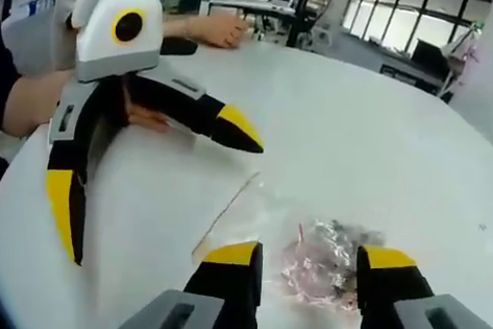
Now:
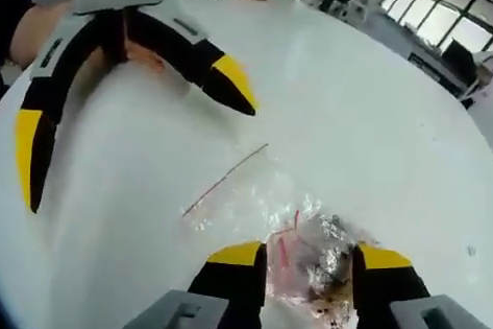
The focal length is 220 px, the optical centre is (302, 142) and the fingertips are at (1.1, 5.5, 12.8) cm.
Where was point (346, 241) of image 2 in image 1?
[353, 242]
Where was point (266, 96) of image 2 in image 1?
[263, 134]
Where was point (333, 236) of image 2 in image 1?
[340, 240]
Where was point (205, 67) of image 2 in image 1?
[211, 118]
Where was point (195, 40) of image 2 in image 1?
[197, 96]
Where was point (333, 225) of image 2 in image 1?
[338, 230]
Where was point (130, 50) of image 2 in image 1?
[132, 114]
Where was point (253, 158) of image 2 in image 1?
[251, 186]
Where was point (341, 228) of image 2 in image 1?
[345, 231]
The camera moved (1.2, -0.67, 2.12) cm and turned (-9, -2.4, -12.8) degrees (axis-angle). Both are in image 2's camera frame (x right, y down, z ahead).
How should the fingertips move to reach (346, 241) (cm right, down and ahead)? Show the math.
Match in image 1: (353, 242)
Lens distortion: too large to triangulate
Depth by eye ≈ 14.6 cm
Right of the camera ≈ 3.2 cm
Down from the camera ≈ 7.2 cm
From the fingertips = (right, down, depth) - fingertips = (3.2, 7.2, 14.6) - (1.1, 5.5, 12.8) = (2.1, 1.7, 1.8) cm
Between the fingers? no
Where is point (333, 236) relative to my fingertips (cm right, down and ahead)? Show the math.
Match in image 1: (340, 240)
Lens distortion: too large to triangulate
Depth by eye ≈ 14.5 cm
Right of the camera ≈ 2.2 cm
Down from the camera ≈ 6.6 cm
From the fingertips = (right, down, depth) - fingertips = (2.2, 6.6, 14.5) - (1.1, 5.5, 12.8) = (1.1, 1.1, 1.7) cm
Between the fingers? no
